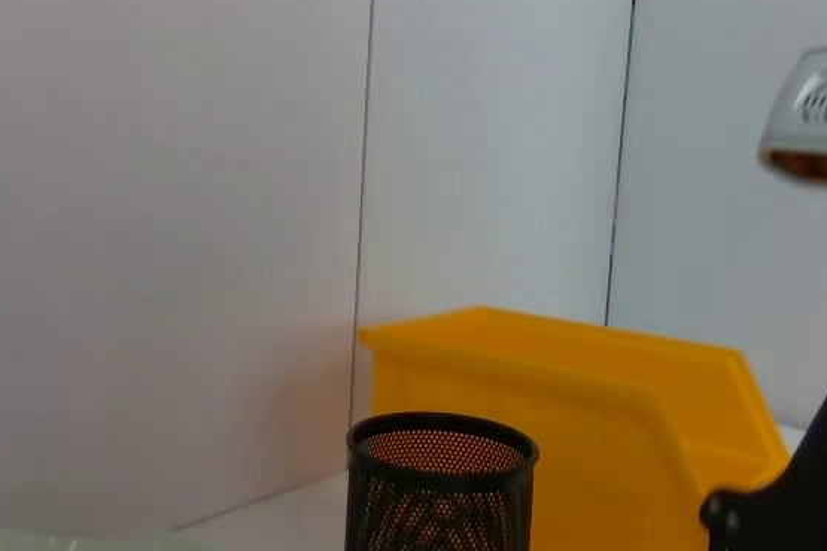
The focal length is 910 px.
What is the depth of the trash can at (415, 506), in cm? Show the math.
True span ≈ 7.3 cm
Edge pixels: (349, 505), (530, 510)
Span in the image = √((530 − 349)² + (510 − 505)²) = 181 px
Distance = focal length × true span / span in the image = 910 × 7.3 / 181 = 36.7 cm
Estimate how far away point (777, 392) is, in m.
0.850
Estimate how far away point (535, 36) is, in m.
0.762
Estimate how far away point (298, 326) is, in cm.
56.9
